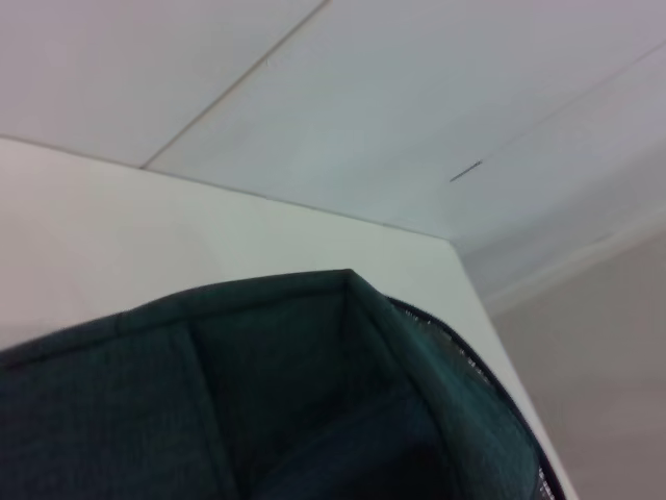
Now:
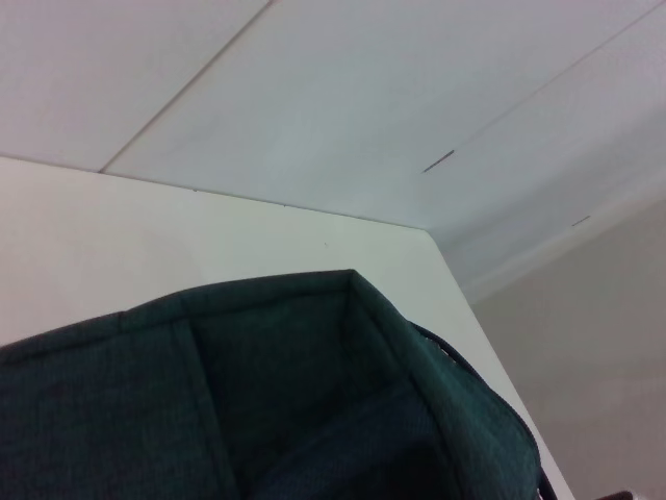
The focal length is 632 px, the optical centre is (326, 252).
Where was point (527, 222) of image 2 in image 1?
[550, 236]
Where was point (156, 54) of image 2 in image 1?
[201, 57]
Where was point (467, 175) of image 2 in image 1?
[493, 186]
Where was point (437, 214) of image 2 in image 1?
[461, 224]
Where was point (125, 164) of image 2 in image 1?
[165, 161]
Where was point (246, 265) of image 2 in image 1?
[273, 264]
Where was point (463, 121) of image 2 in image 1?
[491, 132]
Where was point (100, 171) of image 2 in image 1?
[141, 167]
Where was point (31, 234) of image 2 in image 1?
[75, 225]
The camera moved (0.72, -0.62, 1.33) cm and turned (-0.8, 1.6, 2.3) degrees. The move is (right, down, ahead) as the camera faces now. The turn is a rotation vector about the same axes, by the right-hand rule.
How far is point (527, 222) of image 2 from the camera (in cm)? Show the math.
In image 1: (550, 236)
Lens distortion: small
Without the rotation = (550, 236) rotated by (0.8, -1.6, -2.3) degrees = (529, 219)
Shift in y = 219 − 222 = -3 px, too small to triangulate
Estimated depth ≈ 110.7 cm
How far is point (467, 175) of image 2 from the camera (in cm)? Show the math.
In image 1: (493, 186)
Lens distortion: small
Without the rotation = (493, 186) rotated by (0.8, -1.6, -2.3) degrees = (472, 171)
Shift in x = 472 − 467 = 5 px, too small to triangulate
Estimated depth ≈ 79.7 cm
